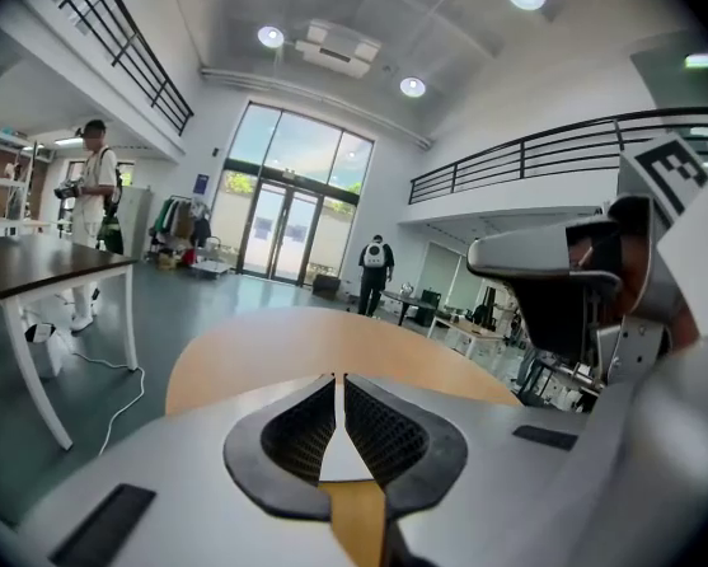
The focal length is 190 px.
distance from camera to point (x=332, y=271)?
About 4.44 m

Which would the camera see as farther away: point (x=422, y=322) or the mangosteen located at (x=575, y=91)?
I can't tell, because I don't see any mangosteen.

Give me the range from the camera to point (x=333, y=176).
About 3.97 m

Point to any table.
(x=317, y=340)

